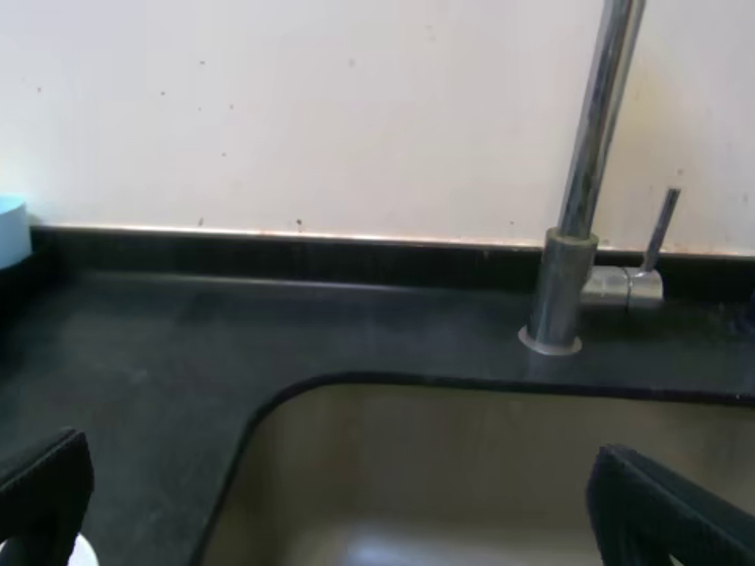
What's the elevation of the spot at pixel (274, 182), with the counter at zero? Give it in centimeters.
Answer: 9.7 centimeters
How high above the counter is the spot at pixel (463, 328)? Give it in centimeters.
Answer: 0.0 centimeters
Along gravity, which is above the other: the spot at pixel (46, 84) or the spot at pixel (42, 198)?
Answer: the spot at pixel (46, 84)
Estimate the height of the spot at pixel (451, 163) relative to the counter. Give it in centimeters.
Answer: 12.1 centimeters
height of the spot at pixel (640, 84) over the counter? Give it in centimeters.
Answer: 19.0 centimeters
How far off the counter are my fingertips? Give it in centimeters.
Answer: 16.3 centimeters
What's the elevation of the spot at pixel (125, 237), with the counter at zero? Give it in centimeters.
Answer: 4.1 centimeters
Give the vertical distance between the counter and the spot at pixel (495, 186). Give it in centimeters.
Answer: 10.0 centimeters
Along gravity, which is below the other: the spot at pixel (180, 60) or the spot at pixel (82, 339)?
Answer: the spot at pixel (82, 339)
